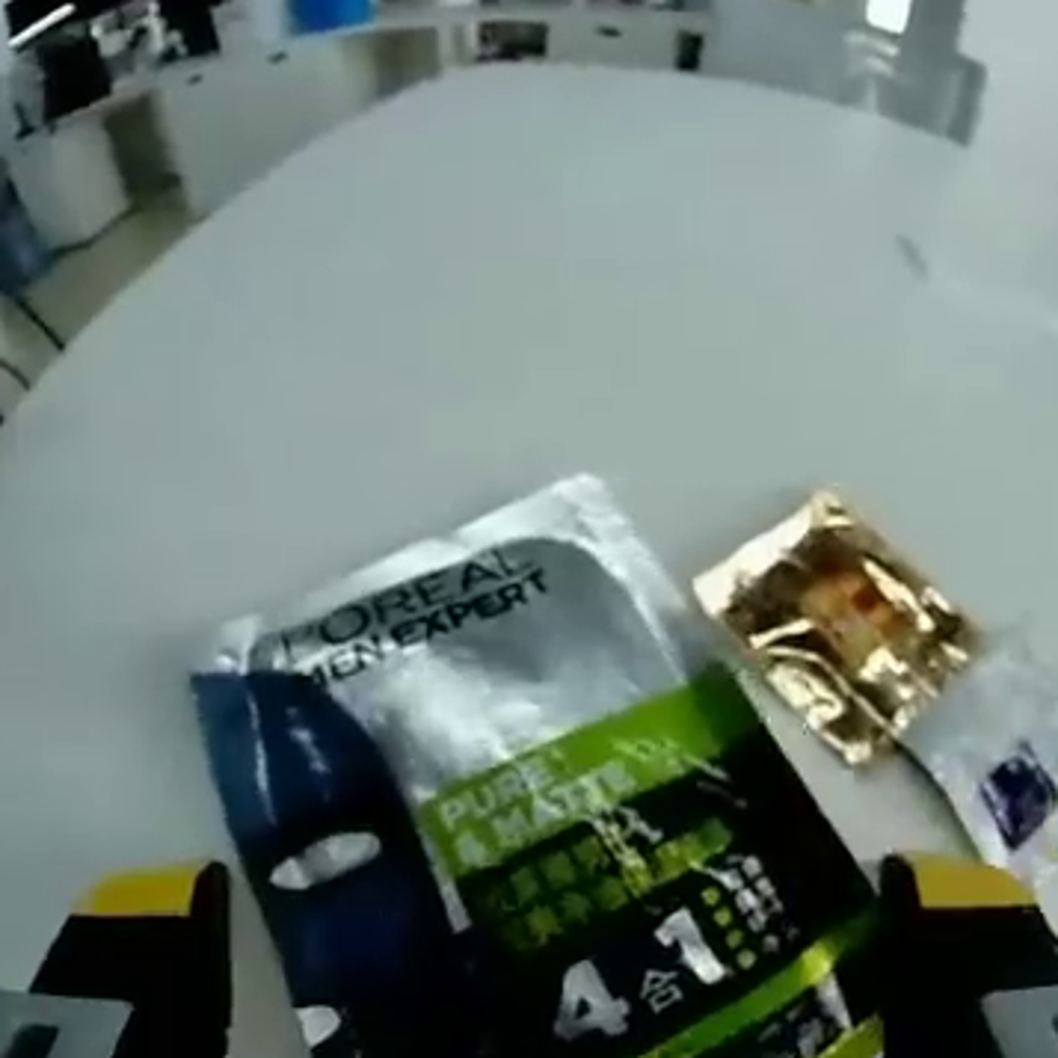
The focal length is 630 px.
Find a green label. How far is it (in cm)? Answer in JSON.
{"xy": [570, 780], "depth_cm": 12.6}
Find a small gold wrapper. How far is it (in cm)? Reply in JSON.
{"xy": [852, 632], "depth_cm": 14.4}
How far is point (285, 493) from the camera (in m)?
0.176
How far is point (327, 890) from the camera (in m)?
0.113
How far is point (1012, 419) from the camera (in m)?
0.196
